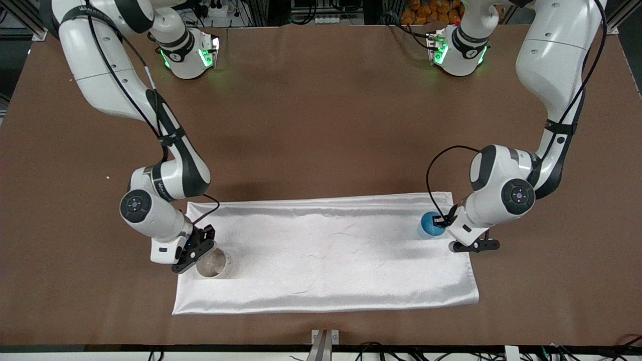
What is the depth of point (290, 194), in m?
1.111
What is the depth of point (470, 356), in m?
0.945
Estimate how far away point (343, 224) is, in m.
1.063
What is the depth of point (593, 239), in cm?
103.7
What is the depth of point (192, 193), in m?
0.766
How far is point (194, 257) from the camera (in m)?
0.820
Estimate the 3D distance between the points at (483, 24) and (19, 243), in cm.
165.0
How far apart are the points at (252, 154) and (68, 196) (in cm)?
63.5
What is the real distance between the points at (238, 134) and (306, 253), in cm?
49.3
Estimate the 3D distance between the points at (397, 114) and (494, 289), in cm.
65.1
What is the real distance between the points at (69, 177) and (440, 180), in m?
1.274
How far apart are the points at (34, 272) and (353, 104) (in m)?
1.184
